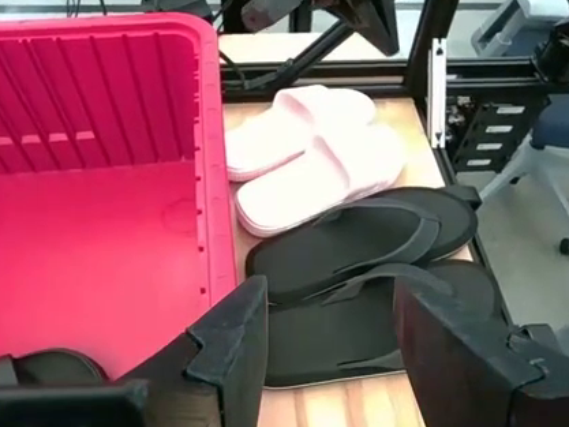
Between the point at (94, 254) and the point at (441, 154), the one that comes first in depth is the point at (94, 254).
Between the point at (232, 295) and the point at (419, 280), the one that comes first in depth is the point at (232, 295).
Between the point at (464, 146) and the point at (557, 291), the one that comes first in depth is the point at (464, 146).
